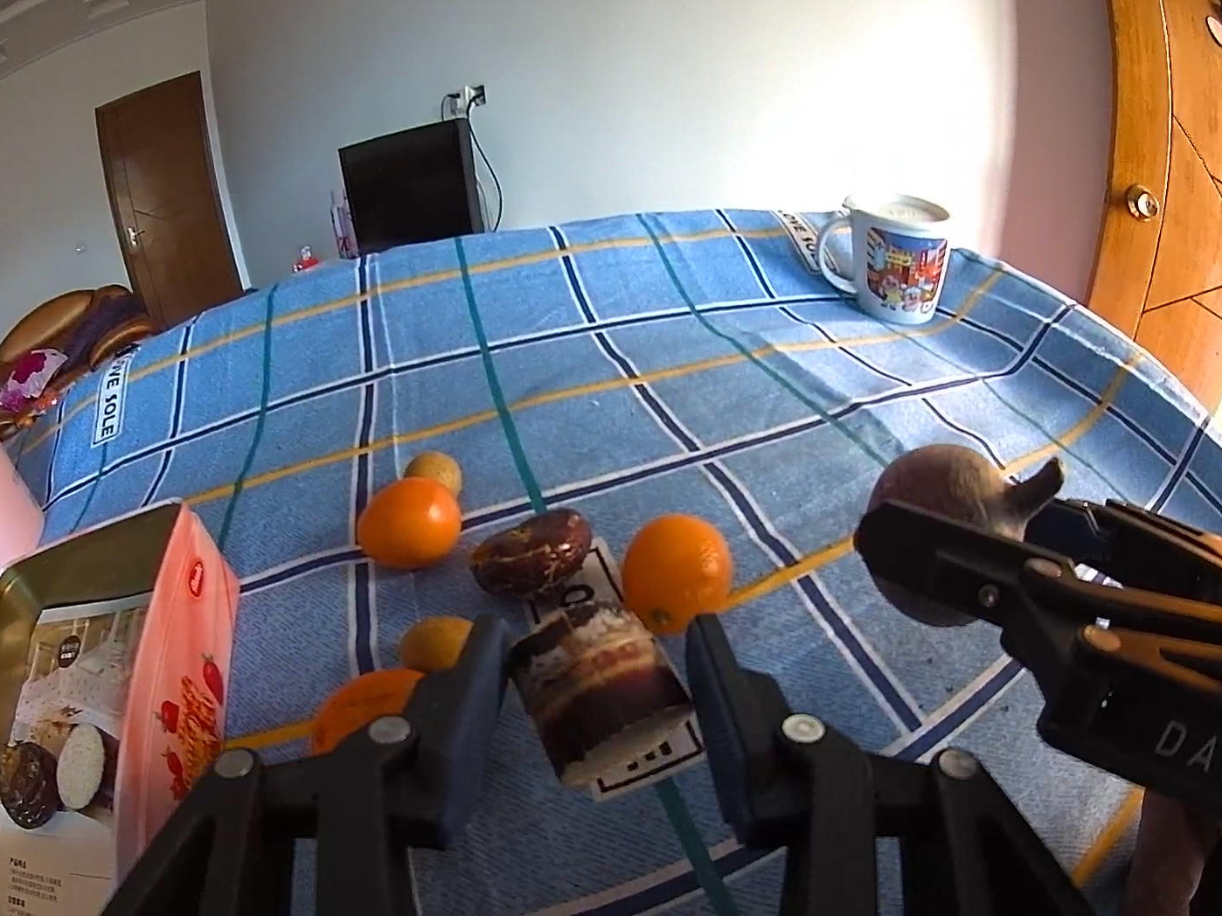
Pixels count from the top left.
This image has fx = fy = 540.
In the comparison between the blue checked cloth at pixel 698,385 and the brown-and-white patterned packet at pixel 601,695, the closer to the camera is the brown-and-white patterned packet.
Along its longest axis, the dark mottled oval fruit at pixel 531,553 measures 4.2cm.
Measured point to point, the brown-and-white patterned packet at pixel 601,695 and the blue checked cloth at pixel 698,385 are 22.7cm apart.
